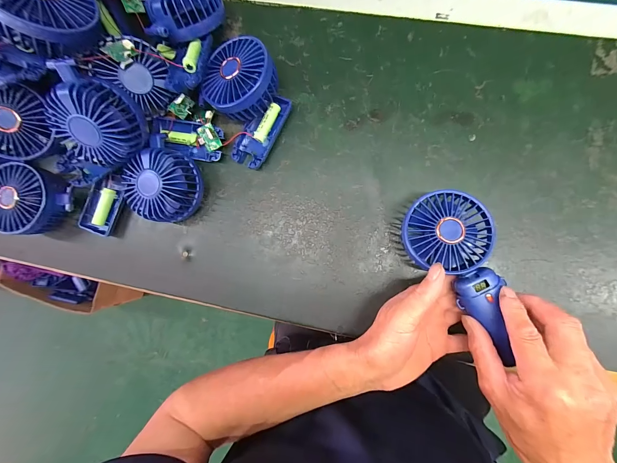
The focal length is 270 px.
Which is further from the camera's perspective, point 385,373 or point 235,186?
point 235,186

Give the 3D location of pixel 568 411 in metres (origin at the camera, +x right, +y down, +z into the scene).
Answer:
(0.185, 0.128, 0.194)

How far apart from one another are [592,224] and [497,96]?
0.592 feet

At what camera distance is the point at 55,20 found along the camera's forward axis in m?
0.256

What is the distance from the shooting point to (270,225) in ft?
1.111

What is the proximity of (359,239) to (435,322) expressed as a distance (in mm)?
121

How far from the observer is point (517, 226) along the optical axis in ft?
1.028

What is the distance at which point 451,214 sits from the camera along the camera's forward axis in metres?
0.284

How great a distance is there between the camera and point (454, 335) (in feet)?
0.971

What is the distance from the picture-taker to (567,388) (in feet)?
0.647

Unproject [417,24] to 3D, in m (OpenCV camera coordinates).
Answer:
(0.135, -0.257, 0.339)

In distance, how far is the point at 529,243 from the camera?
1.021ft

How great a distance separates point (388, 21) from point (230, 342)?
1168 mm

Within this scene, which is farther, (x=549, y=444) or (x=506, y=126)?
(x=506, y=126)

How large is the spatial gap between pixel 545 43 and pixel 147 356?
1398mm

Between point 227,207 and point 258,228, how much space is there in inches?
1.97

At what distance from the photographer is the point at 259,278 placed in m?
0.337

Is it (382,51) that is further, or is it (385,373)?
(382,51)

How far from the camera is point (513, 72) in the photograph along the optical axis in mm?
322

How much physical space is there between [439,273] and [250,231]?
0.710 ft

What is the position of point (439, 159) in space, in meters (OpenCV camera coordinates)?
(0.157, -0.086, 0.326)
